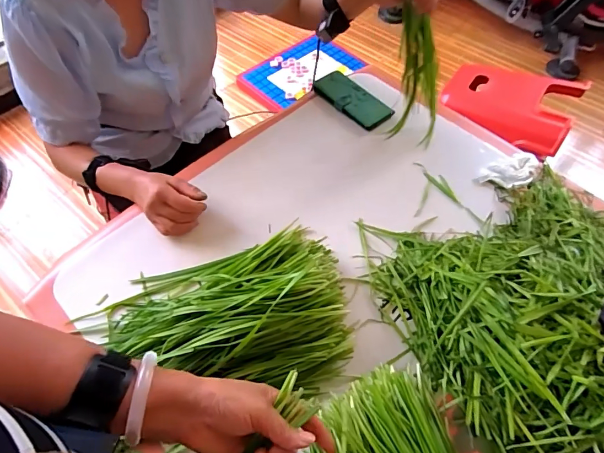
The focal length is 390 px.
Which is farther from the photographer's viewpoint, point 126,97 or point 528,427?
point 126,97

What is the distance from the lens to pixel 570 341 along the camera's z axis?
44.6cm

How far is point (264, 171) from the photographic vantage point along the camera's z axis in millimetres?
684

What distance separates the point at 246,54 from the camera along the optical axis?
6.822 feet

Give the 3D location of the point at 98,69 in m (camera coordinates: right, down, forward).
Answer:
(-0.340, -0.263, 0.658)

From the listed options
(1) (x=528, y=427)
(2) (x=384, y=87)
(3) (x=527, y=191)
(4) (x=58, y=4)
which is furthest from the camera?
(2) (x=384, y=87)

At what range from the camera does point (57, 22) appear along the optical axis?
23.66 inches

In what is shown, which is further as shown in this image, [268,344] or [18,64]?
[18,64]

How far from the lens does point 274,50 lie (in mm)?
2139

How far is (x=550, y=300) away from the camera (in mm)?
477

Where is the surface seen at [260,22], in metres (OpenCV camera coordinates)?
(-0.227, -1.126, 2.179)

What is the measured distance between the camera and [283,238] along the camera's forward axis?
54.4cm

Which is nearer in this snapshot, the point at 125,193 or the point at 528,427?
the point at 528,427

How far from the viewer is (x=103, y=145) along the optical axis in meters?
0.82

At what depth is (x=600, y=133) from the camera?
2.25m

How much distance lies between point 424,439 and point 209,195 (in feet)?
1.48

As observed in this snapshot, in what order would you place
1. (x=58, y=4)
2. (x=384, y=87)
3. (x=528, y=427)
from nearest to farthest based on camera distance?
(x=528, y=427), (x=58, y=4), (x=384, y=87)

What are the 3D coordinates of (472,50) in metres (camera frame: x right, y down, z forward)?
(1.086, -1.117, 2.509)

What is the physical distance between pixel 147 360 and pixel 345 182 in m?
0.45

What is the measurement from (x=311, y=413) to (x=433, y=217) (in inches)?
15.98

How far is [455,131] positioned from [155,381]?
0.70 metres

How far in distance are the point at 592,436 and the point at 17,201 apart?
1.82 m

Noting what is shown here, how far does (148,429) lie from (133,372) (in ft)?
0.17
